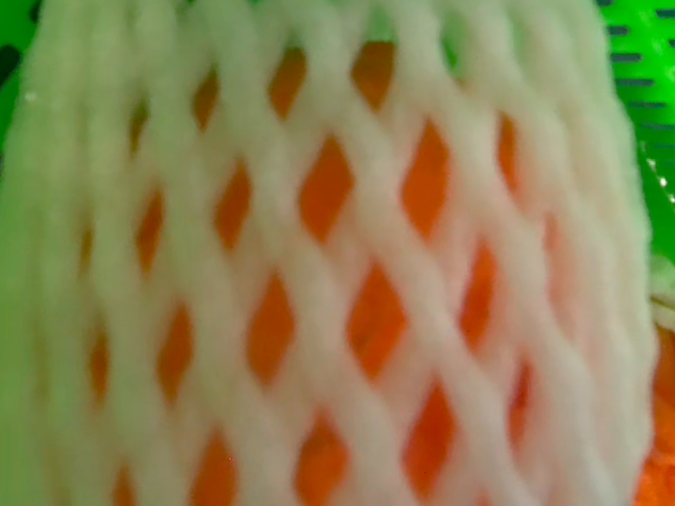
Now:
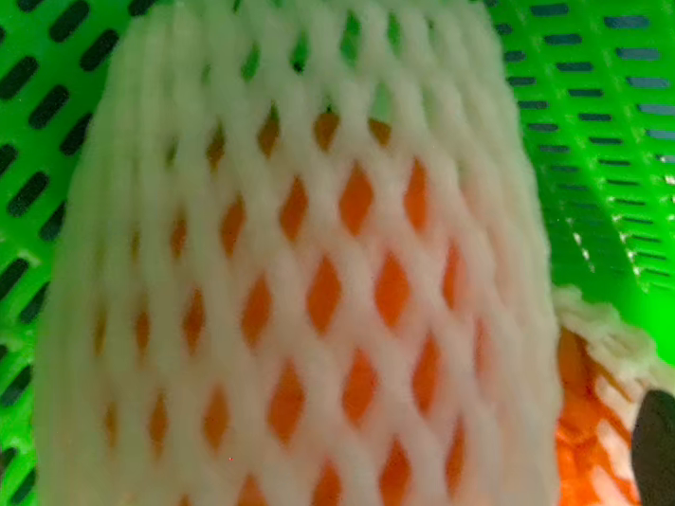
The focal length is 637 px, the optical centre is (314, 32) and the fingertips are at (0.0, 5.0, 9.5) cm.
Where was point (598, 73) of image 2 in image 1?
out of view
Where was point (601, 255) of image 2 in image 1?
out of view
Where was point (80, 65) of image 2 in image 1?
[29, 18]
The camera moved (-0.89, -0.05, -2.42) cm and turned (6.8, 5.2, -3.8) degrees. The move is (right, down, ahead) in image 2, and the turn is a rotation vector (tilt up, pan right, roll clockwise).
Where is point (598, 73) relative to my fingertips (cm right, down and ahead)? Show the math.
In image 1: out of view, so can't triangulate
Depth ≈ 11.5 cm
Right of the camera = (x - centre x) * depth / focal length = (598 - 314) * 11.5 / 637 = 5.1 cm
Down from the camera = (y - centre y) * depth / focal length = (73 - 32) * 11.5 / 637 = 0.7 cm
From the fingertips = (right, down, depth) - fingertips = (5.1, 0.7, 11.5) - (0.0, 5.0, 9.5) = (5.1, -4.3, 2.0) cm
Would closing now pinch that exact spot? no
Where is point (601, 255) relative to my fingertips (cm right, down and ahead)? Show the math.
In image 1: out of view, so can't triangulate
Depth ≈ 16.1 cm
Right of the camera ≈ 7.3 cm
Down from the camera ≈ 5.3 cm
From the fingertips = (right, down, depth) - fingertips = (7.3, 5.3, 16.1) - (0.0, 5.0, 9.5) = (7.3, 0.3, 6.6) cm
Would closing now pinch that exact spot? no
